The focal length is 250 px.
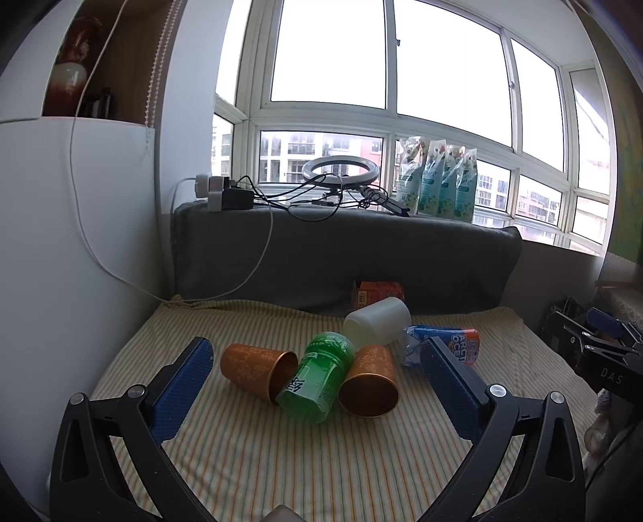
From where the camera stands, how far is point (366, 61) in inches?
37.19

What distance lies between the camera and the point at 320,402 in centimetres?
23.5

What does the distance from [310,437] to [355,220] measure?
37.8cm

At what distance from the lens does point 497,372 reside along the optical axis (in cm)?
30.7

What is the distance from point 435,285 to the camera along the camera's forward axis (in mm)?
508

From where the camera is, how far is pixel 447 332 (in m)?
0.329

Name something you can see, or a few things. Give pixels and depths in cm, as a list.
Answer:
- striped cloth (261, 462): 19.2 cm
- white cup (377, 327): 35.0 cm
- green bottle (317, 380): 25.5 cm
- red box (377, 291): 45.3 cm
- grey cushion (341, 257): 48.2 cm

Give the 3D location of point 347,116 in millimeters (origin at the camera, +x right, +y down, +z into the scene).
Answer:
(145, -737, 1041)

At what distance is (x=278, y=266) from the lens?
1.587 ft

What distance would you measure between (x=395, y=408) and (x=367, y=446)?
0.071m

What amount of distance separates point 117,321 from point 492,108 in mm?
1941

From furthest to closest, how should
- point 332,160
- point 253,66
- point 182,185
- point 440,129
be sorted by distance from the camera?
point 440,129, point 253,66, point 332,160, point 182,185

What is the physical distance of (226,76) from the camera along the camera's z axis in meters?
0.807

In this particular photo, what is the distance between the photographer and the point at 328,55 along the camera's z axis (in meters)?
0.936

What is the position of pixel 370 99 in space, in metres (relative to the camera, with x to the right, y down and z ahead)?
(0.271, -0.860, 1.031)

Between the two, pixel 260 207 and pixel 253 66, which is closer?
pixel 260 207

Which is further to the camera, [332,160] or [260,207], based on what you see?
[332,160]

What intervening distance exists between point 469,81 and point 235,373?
1.756 metres
